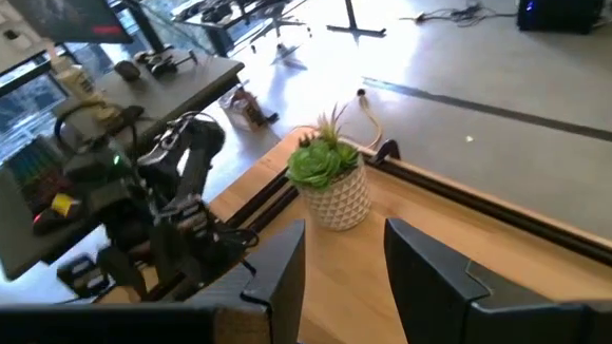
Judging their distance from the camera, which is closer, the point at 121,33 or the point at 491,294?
the point at 491,294

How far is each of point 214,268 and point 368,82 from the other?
2262 mm

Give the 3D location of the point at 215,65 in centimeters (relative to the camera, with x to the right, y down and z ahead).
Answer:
(-28.7, -33.8, 109.9)

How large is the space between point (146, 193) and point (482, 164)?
1723 millimetres

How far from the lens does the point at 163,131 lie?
95.4 centimetres

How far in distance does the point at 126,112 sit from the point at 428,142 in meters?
1.584

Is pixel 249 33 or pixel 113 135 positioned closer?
pixel 113 135

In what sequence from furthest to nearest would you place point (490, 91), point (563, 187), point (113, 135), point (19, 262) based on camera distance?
point (490, 91) → point (563, 187) → point (113, 135) → point (19, 262)

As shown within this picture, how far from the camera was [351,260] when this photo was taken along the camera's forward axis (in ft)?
2.020

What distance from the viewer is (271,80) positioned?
3.186 metres

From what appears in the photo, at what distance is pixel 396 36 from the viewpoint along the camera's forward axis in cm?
304.9

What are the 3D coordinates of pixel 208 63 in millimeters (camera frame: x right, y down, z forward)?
(-320, -355, 1131)

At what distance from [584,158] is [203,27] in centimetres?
238.0

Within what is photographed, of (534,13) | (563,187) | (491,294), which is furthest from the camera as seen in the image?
(534,13)

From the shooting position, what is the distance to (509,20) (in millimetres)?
2676

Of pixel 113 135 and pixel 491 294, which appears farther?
pixel 113 135

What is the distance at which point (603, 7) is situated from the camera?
2133mm

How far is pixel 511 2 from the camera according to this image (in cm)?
283.5

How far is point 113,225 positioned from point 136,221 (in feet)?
0.088

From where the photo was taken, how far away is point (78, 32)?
96.3cm

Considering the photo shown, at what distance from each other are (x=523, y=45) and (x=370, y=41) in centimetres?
125.3

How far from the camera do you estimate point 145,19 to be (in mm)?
1218

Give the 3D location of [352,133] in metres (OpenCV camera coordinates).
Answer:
(0.313, -0.255, 2.275)
